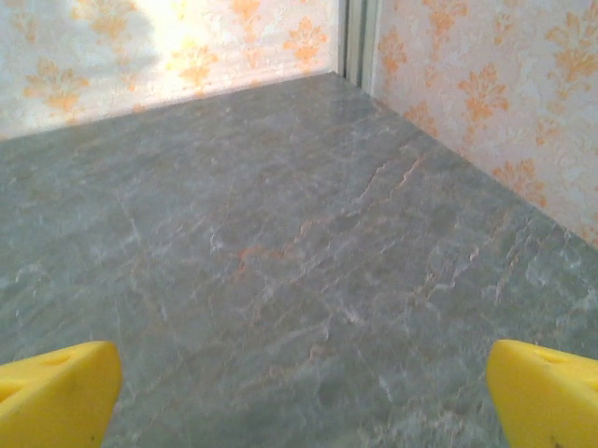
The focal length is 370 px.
Q1. How far from the camera would you say the spot at (168, 245) is (centimetres)? Digits only.
A1. 25

Q2. Are the camera and the spot at (491, 425) separated by more than 7.4 centimetres?
A2. yes

Q3. How far into the scene is the spot at (375, 338), counting from the camera (centimetres)? Digits only.
A3. 19

Q4. What is the distance between the spot at (375, 338) and the spot at (58, 431), measured point to point (centimetres)? Digits only.
A4. 15

Q5. How far does the spot at (432, 97) lie from the point of view of this shot (centimetres)? Digits only.
A5. 40

Q6. Check whether the spot at (3, 206) lies at a greater depth than the spot at (525, 297).
A6. yes

